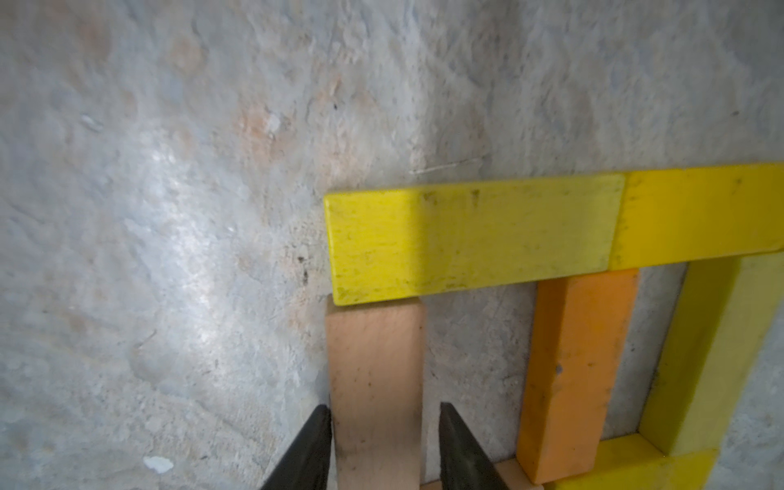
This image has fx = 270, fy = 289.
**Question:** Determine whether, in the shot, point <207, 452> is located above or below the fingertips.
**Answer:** In the shot, point <207, 452> is below the fingertips.

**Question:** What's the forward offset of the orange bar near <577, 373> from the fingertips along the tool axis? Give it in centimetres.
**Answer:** Approximately 1.3 cm.

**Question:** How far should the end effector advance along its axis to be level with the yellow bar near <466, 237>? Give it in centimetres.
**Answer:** Around 1.3 cm to go.

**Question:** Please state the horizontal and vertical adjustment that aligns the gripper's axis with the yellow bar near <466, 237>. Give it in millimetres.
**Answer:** The gripper should go 25 mm to the right and 57 mm up.

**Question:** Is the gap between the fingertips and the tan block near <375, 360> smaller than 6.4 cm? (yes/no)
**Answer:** yes

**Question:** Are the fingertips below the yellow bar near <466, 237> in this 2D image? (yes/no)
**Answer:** Yes.

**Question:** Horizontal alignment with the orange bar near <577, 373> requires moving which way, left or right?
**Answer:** Hmm, right.

